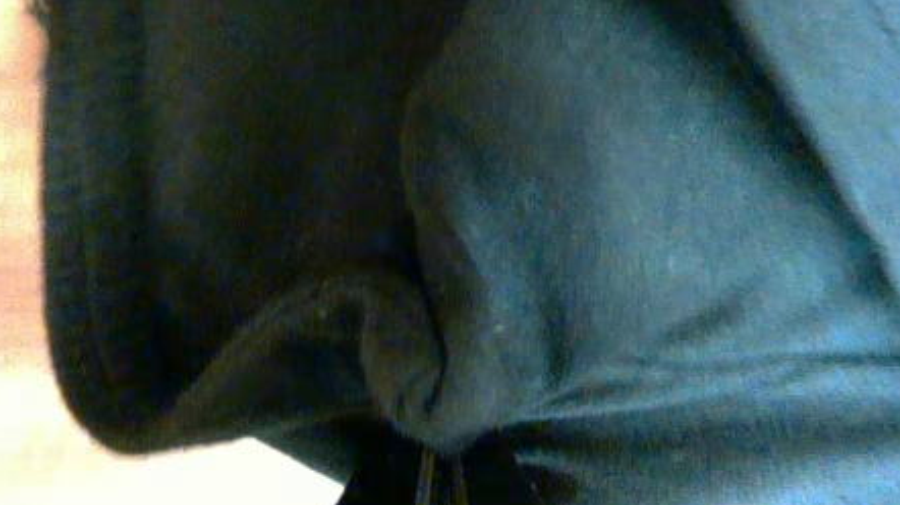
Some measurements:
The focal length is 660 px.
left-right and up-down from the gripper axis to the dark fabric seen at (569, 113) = right 0.7 in / up 1.5 in
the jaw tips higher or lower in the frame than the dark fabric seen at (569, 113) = lower
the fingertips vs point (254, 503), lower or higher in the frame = higher
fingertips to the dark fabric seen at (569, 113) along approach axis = 0.9 in
